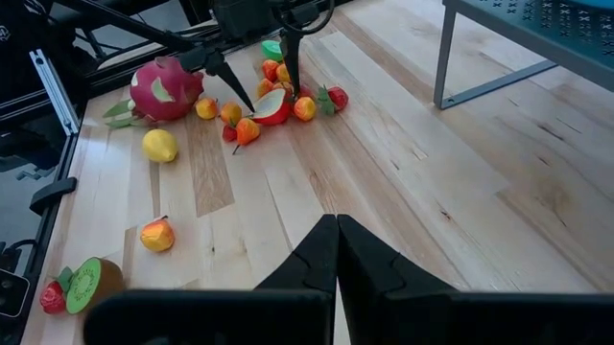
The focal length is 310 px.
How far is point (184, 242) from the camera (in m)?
0.335
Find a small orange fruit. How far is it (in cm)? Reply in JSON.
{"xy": [305, 108], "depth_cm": 40.9}
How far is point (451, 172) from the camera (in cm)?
32.2
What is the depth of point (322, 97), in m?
0.412
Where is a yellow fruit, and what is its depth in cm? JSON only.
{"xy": [158, 139], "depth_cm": 40.9}
